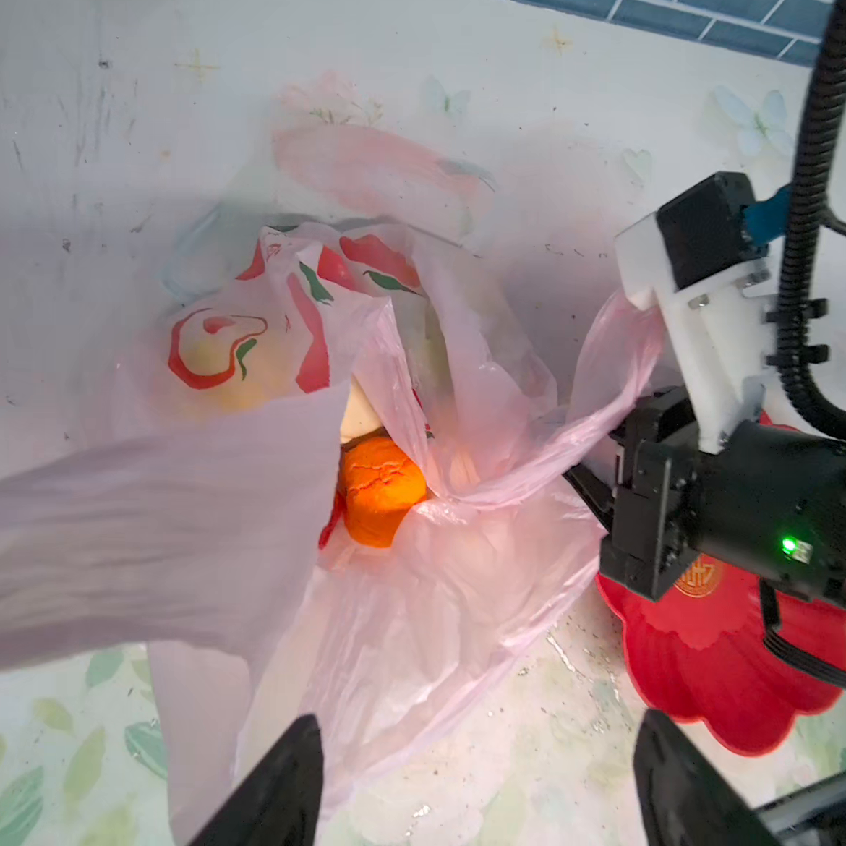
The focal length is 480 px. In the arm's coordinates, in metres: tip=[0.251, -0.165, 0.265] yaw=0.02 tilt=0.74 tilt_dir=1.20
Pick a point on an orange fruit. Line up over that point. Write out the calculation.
Orange fruit: at (382, 496)
Going straight down, the gripper lands at: (348, 611)
Offset right in the picture ≈ 0.012 m
Offset up in the picture ≈ 0.067 m
Picture right, in the arm's axes = (cos(yaw), sin(yaw)) = (cos(0.02), sin(0.02)) = (1.000, 0.020)
Picture up, in the arm's axes = (-sin(yaw), cos(yaw)) = (-0.020, 1.000)
Move = offset right · picture right + offset up · picture up = 0.012 · (1.000, 0.020) + 0.067 · (-0.020, 1.000) = (0.011, 0.067) m
New position = tip + move = (0.251, -0.165) + (0.011, 0.067) = (0.262, -0.098) m
Length of the move = √(0.011² + 0.067²) = 0.068 m
Already lined up (within 0.02 m)? 0.068 ≥ 0.02, so no
